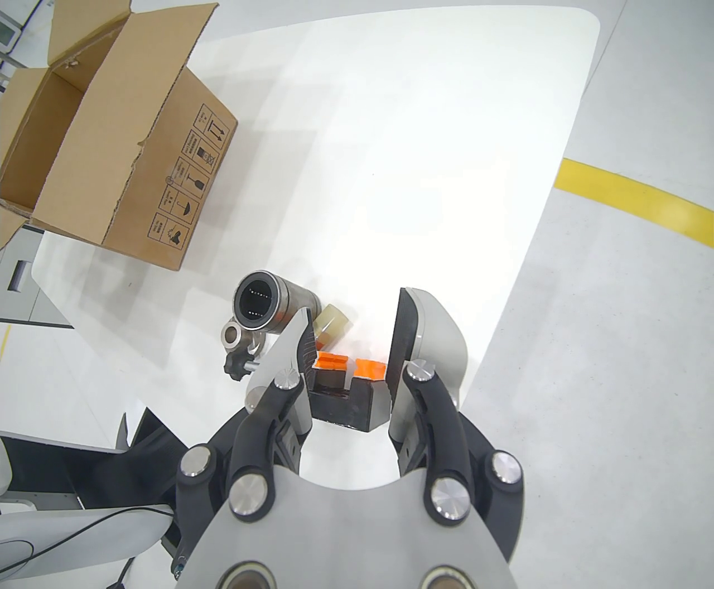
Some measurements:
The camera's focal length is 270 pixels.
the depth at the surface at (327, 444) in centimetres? 25.0 cm
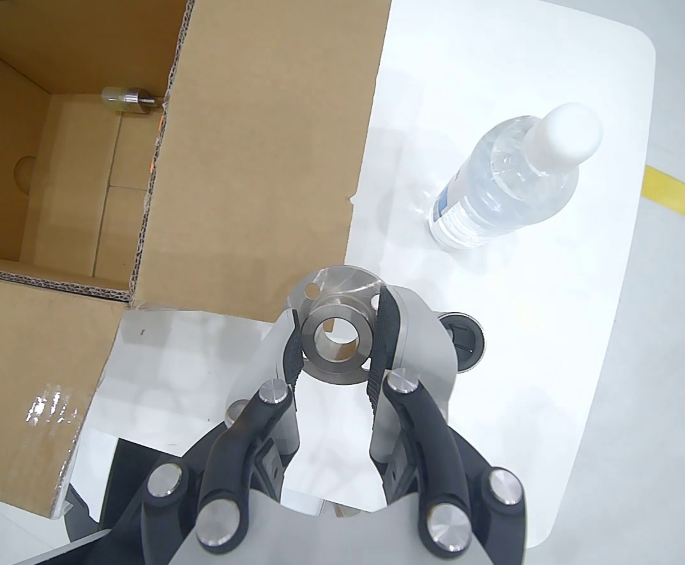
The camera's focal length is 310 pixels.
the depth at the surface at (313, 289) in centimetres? 11.9 cm
